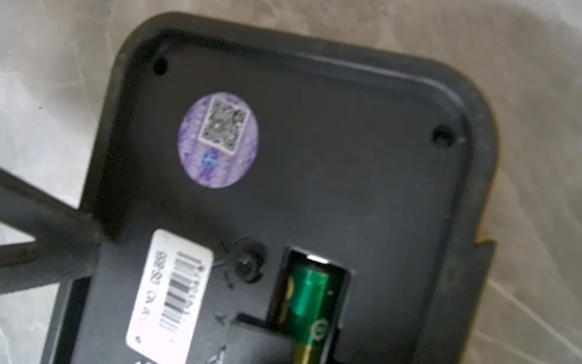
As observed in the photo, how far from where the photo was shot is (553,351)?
0.387ft

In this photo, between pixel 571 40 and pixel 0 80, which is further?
pixel 0 80

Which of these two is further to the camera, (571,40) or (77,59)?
(77,59)

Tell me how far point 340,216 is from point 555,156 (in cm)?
6.6

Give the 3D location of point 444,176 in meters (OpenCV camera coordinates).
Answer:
(0.033, -0.001, 0.093)

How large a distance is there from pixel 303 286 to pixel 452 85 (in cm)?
5.4

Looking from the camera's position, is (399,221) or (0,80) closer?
(399,221)

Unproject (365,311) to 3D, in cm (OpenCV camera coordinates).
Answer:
(1.7, 2.8, 9.7)

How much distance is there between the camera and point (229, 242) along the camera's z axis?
0.11 metres

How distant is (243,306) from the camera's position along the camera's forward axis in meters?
0.10

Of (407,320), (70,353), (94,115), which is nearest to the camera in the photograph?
(407,320)

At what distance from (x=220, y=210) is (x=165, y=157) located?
2.2cm

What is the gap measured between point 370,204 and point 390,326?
0.03 meters

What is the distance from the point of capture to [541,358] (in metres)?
0.12

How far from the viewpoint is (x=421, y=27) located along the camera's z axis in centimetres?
13.2

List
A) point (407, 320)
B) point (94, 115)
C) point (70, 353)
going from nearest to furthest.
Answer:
1. point (407, 320)
2. point (70, 353)
3. point (94, 115)

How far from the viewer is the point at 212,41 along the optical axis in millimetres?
109

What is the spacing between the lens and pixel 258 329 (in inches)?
3.99

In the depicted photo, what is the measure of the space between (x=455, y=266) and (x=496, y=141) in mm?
25

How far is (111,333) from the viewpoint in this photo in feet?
0.38

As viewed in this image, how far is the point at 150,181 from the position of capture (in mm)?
114

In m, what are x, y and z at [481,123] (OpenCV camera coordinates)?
(0.038, -0.011, 0.088)
